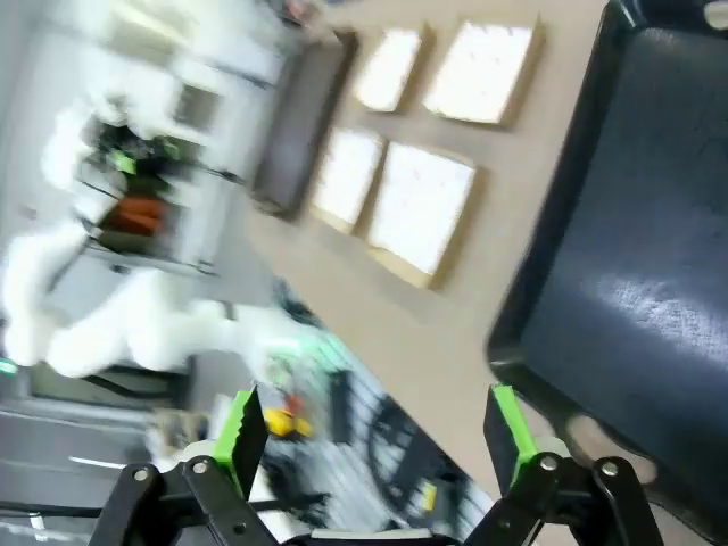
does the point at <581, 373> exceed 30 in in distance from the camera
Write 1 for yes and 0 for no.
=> 0
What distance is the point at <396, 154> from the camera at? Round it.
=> 0.50 m
